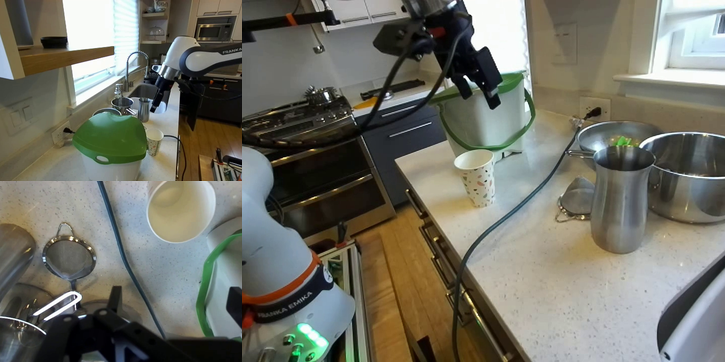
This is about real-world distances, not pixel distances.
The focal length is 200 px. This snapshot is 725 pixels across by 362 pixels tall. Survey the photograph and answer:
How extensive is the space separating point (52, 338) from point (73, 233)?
0.972 feet

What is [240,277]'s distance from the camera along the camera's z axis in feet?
0.808

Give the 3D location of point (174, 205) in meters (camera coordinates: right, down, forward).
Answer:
(0.092, -0.114, 0.330)

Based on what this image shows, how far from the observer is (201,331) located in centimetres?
56.7

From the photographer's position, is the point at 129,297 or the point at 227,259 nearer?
the point at 227,259

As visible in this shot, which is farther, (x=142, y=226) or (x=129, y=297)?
(x=129, y=297)

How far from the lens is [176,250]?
1.297ft

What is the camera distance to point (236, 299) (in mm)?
140

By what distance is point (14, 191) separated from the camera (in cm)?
32.5

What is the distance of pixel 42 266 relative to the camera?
413mm

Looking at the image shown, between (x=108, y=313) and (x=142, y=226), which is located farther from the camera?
(x=142, y=226)

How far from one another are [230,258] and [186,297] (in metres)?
0.221

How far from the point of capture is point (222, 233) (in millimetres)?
322

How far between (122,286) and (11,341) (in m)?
0.300

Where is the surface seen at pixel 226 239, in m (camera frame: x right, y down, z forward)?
(0.154, -0.047, 0.276)

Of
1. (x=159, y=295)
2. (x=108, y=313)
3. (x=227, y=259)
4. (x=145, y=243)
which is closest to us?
(x=108, y=313)

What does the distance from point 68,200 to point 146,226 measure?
14.0 cm

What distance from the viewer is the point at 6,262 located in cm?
30.0

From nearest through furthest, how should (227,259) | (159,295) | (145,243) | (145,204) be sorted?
(227,259) < (145,204) < (145,243) < (159,295)

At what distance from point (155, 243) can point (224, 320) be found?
18.6 cm

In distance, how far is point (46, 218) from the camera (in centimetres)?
35.3

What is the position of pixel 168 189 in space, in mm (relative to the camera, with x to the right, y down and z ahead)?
(78, -135, 318)

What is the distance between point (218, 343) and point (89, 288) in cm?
38.4
